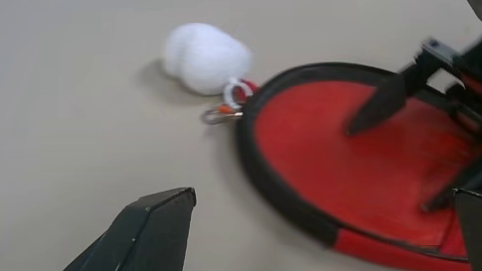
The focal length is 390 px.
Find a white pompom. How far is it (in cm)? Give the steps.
Pixel: (206, 57)
Edge pixels: (168, 37), (236, 78)
Apparent size = √((236 − 168)² + (78 − 37)²) = 79 px
True size ≈ 5.7 cm
Depth = focal length × true size / apparent size = 390 × 5.7 / 79 = 28.1 cm
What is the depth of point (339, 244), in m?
0.207
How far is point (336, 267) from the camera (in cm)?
20.6
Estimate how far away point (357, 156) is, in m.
0.258
